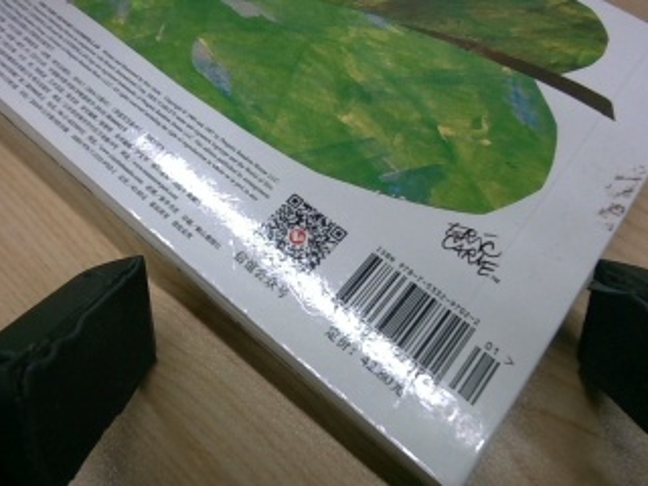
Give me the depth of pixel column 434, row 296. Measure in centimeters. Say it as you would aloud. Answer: Nine centimetres
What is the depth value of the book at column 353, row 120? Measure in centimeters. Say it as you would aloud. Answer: Eleven centimetres
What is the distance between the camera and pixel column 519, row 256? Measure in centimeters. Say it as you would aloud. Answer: Nine centimetres
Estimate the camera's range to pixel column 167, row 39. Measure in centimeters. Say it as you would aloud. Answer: Twelve centimetres
